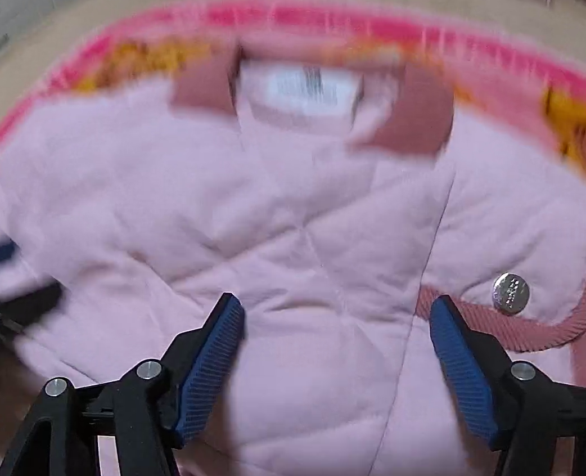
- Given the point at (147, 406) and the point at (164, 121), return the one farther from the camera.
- the point at (164, 121)
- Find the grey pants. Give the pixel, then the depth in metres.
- I can't see the grey pants here.
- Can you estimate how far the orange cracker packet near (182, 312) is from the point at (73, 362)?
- I can't find the orange cracker packet in this picture.
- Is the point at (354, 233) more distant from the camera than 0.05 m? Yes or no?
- yes
